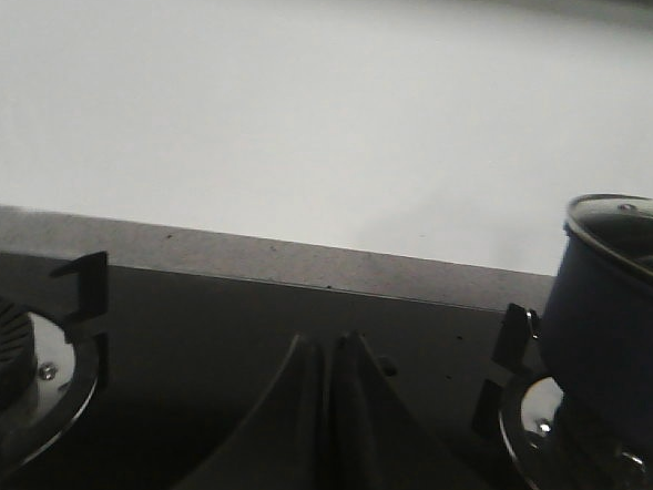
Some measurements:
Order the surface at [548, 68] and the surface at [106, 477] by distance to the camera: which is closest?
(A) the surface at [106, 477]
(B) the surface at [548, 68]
(A) the surface at [106, 477]
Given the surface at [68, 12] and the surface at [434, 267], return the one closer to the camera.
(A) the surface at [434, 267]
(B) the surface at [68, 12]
(B) the surface at [68, 12]
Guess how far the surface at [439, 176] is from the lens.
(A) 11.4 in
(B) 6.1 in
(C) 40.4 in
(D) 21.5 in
(D) 21.5 in
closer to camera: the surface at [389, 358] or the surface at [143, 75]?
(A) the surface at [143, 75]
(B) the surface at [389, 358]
(B) the surface at [389, 358]
